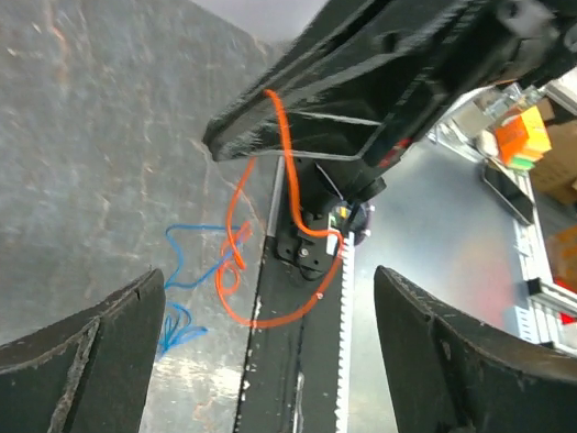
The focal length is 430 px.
Operator: Distance, the spot at pixel (x=342, y=60) to the spot at pixel (x=387, y=121)? (Unit: metres) Roughly is fine. Number only.
Robot: 0.05
Operator: Of the spot at pixel (x=387, y=121) and the spot at pixel (x=184, y=163), which one is farther from the camera?
Robot: spot at pixel (x=184, y=163)
Operator: Please identify which of the spot at pixel (x=408, y=123) and the spot at pixel (x=108, y=311) is nearest the camera.
Robot: spot at pixel (x=108, y=311)
Operator: What is the depth value of the spot at pixel (x=367, y=245)? (Unit: metres) Roughly is fine. Number only.
Robot: 0.60
